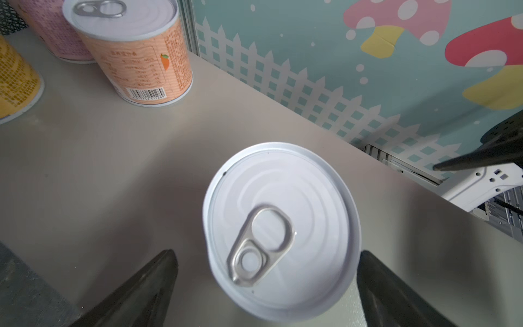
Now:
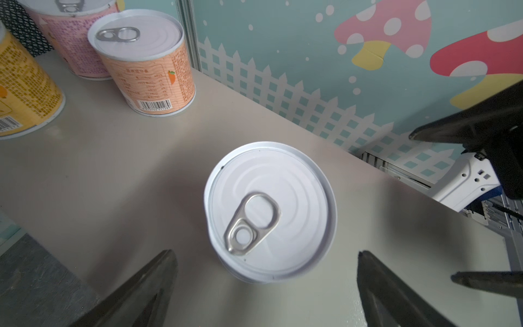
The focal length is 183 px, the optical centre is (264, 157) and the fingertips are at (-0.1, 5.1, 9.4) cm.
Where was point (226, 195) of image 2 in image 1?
[229, 209]
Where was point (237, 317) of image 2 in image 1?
out of view
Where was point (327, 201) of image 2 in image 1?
[348, 216]
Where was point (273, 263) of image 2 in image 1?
[286, 295]
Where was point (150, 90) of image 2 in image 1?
[140, 76]
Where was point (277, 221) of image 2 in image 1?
[291, 242]
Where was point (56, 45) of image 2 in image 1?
[29, 21]
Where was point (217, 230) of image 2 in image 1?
[218, 254]
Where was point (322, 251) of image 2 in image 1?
[344, 279]
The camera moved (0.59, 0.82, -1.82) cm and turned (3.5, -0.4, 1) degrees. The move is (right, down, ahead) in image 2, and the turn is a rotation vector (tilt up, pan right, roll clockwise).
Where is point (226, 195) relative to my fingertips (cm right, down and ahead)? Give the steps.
In image 1: (229, 209)
Lens distortion: small
Without the rotation = (229, 209) rotated by (-3.5, 0.4, -1) degrees = (231, 222)
Shift in y = 222 - 195 = 27 px
Pixels from centre = 222 - 157 = 65 px
Depth = (focal length * move down - pixels from centre * move ahead) / shift = (183 * 0.82 - 65 * (-1.82)) / 27 = (150.06 - (-118.3)) / 27 = 268.36 / 27 = 9.9 cm
Right of the camera: about -2.1 cm
Down from the camera: about 1.9 cm
From the fingertips = (right, down, depth) - fingertips = (-2.1, 1.9, 9.9) - (-0.1, 5.1, 9.4) = (-2.0, -3.2, 0.5) cm
Would the fingertips close on that exact spot? no
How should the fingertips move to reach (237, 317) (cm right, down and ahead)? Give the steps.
In image 1: out of view, so can't triangulate
Estimated depth: about 12.3 cm
Right of the camera: about -1.9 cm
Down from the camera: about 10.0 cm
From the fingertips = (right, down, depth) - fingertips = (-1.9, 10.0, 12.3) - (-0.1, 5.1, 9.4) = (-1.8, 4.9, 2.9) cm
Would the fingertips close on that exact spot? no
